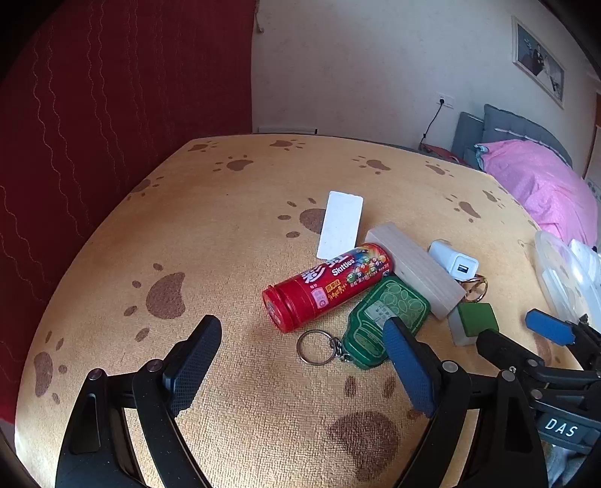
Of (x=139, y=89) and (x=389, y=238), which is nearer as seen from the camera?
(x=389, y=238)

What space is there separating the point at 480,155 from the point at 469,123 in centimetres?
30.5

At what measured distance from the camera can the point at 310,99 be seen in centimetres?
127.9

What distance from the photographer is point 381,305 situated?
0.455 ft

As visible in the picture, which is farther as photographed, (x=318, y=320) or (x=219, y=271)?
(x=219, y=271)

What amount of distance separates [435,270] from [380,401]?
100 mm

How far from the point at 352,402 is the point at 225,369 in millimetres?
77

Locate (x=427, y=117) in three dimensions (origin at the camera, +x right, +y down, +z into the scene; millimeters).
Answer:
(920, -1004, 1284)

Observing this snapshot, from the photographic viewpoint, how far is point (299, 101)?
4.226 ft

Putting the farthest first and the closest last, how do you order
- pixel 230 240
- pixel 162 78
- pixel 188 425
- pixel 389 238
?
pixel 162 78, pixel 230 240, pixel 389 238, pixel 188 425

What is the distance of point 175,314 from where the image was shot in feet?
0.47

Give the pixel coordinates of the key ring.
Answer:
(315, 347)

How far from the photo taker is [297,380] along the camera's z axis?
121mm

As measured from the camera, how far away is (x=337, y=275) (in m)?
0.14

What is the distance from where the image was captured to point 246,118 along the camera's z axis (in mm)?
1139

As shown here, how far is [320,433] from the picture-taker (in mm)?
98

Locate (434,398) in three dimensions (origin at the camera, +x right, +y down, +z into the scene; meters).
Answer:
(0.044, 0.047, 0.056)

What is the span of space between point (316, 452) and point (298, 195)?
0.24 m
